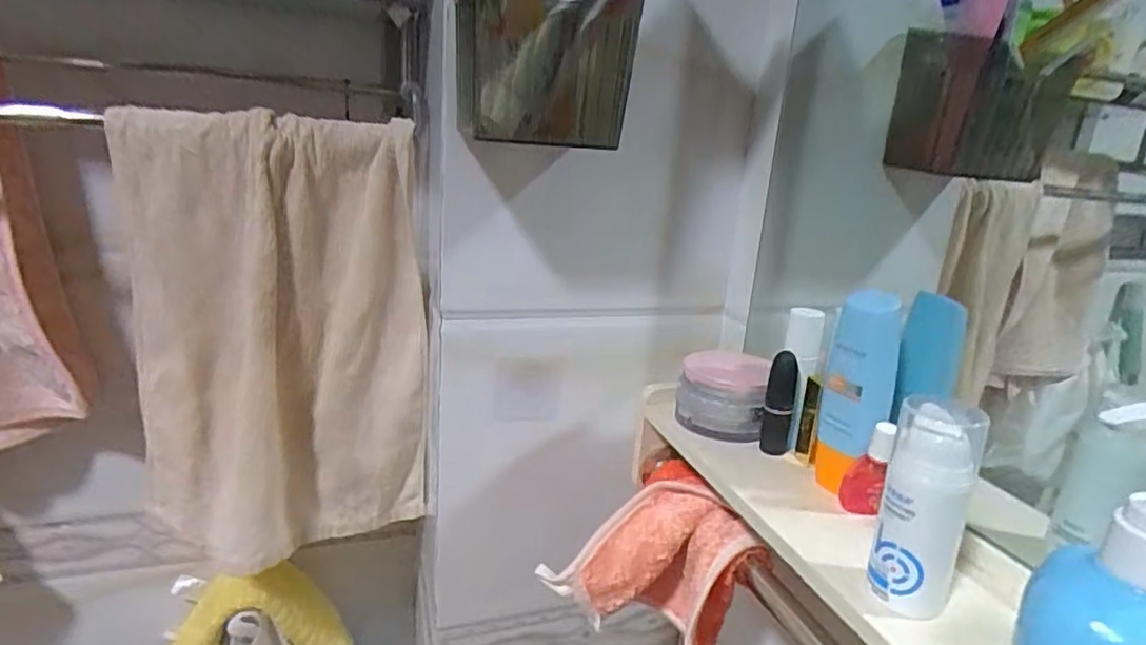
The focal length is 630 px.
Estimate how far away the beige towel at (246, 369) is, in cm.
56.3
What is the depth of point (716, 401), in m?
0.482
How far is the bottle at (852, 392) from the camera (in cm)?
39.0
